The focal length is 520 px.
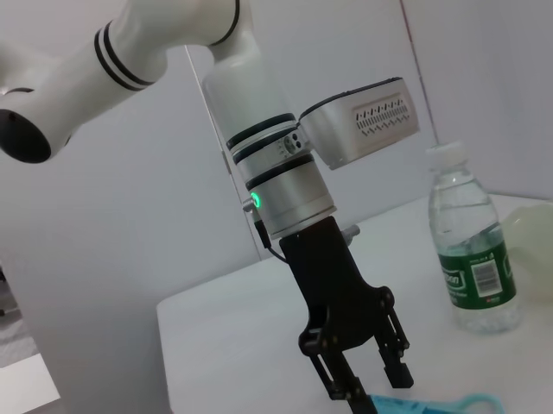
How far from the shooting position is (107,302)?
2.918 ft

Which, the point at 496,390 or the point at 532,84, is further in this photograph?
the point at 532,84

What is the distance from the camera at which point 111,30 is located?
15.76 inches

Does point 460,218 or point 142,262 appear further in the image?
point 142,262

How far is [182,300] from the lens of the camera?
878 mm

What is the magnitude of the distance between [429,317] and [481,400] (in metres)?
0.16

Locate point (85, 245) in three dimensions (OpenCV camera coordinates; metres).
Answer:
(-0.325, 0.061, 0.867)

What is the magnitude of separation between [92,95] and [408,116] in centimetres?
25.2

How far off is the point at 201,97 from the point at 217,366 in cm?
48.4

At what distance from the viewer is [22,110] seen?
431 millimetres

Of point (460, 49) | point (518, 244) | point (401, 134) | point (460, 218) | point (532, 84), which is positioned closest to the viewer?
point (401, 134)

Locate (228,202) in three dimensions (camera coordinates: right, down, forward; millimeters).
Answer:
(-97, -11, 943)

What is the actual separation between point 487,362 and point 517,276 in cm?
17.7

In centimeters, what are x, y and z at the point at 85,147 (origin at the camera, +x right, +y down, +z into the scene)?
(-31.6, -9.9, 84.9)

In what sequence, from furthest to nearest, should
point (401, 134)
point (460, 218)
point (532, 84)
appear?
point (532, 84) > point (460, 218) > point (401, 134)

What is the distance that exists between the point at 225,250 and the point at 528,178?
20.43 inches

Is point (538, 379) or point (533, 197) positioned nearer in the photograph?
point (538, 379)

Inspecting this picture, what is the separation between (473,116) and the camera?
894 millimetres

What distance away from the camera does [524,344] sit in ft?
1.50

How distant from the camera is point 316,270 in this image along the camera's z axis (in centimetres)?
38.6

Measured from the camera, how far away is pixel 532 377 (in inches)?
16.12

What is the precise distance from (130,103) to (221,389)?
517mm

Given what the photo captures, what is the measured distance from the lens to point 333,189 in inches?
39.06
